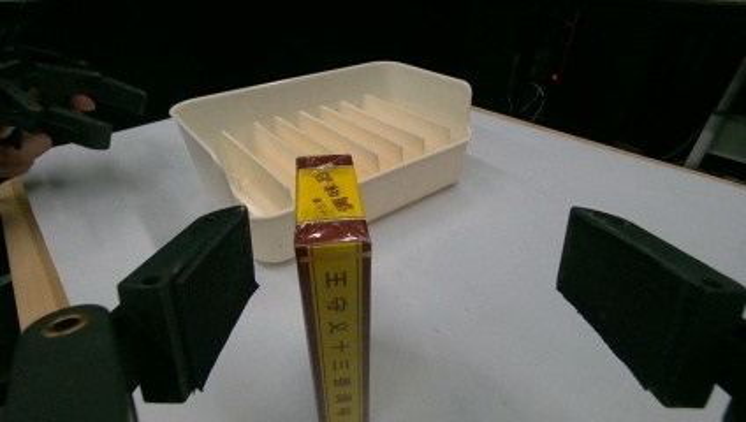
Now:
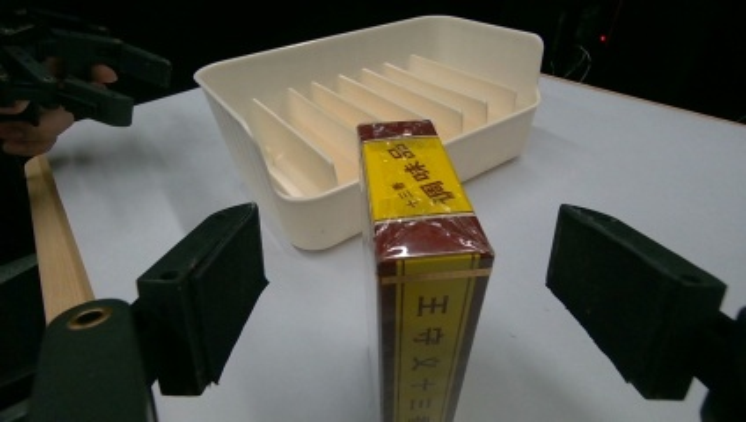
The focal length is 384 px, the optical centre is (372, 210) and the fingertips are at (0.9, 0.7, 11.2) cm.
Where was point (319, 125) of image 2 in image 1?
[279, 155]
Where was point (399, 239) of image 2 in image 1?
[310, 232]
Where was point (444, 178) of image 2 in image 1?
[349, 195]
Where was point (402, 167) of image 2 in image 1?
[322, 188]
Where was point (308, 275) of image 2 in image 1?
[267, 284]
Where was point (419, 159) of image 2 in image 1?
[335, 182]
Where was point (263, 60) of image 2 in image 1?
[232, 98]
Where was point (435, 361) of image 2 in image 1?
[345, 325]
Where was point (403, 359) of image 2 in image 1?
[322, 324]
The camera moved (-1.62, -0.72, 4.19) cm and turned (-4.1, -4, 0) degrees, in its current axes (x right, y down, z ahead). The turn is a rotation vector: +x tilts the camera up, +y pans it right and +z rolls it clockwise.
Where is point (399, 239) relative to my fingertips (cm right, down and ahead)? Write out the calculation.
In image 1: (310, 232)
Lens distortion: small
Without the rotation = (310, 232) rotated by (4.1, 4, 0) degrees = (337, 204)
Shift in x = 337 - 399 = -62 px
Pixels from centre = 337 - 372 = -35 px
Depth = (focal length * move right - pixels from centre * move ahead) / shift = (384 * (-1.62) - (-35) * 4.19) / (-62) = (-622.08 - (-146.65)) / (-62) = -475.43 / (-62) = 7.7 cm
Right of the camera = (x - centre x) * depth / focal length = (399 - 372) * 7.7 / 384 = 0.5 cm
Down from the camera = (y - centre y) * depth / focal length = (239 - 210) * 7.7 / 384 = 0.6 cm
Offset = (right, down, depth) - fingertips = (0.5, 0.6, 7.7) - (0.9, 0.7, 11.2) = (-0.4, -0.1, -3.5) cm
Would closing now pinch that exact spot? maybe
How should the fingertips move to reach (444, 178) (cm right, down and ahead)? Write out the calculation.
In image 1: (349, 195)
Lens distortion: small
Without the rotation = (349, 195) rotated by (4.1, 4, 0) degrees = (376, 167)
Shift in x = 376 - 444 = -68 px
Pixels from centre = 376 - 372 = 4 px
Depth = (focal length * move right - pixels from centre * move ahead) / shift = (384 * (-1.62) - 4 * 4.19) / (-68) = (-622.08 - 16.76) / (-68) = -638.84 / (-68) = 9.4 cm
Right of the camera = (x - centre x) * depth / focal length = (444 - 372) * 9.4 / 384 = 1.8 cm
Down from the camera = (y - centre y) * depth / focal length = (178 - 210) * 9.4 / 384 = -0.8 cm
Offset = (right, down, depth) - fingertips = (1.8, -0.8, 9.4) - (0.9, 0.7, 11.2) = (0.9, -1.5, -1.8) cm
Would closing now pinch that exact spot? no
